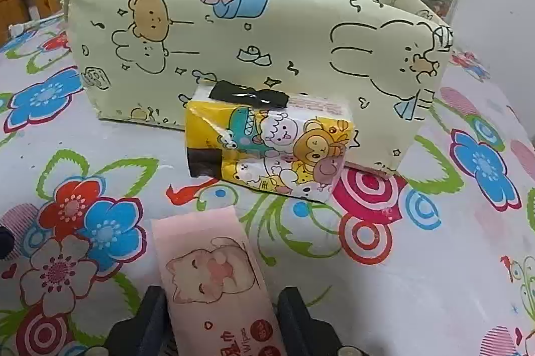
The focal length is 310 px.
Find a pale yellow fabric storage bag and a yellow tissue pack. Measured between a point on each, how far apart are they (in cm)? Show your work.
Pale yellow fabric storage bag: at (250, 34), depth: about 11.5 cm
Yellow tissue pack: at (266, 142), depth: about 12.7 cm
Gap in the image plane: about 4.7 cm
Depth gap = 12.7 - 11.5 = 1.2 cm
Total distance = sqrt(gap in the image plane^2 + depth gap^2) = sqrt(4.7^2 + 1.2^2) = 4.9 cm
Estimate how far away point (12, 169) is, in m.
0.17
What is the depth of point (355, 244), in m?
0.14
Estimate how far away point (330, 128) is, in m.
0.12
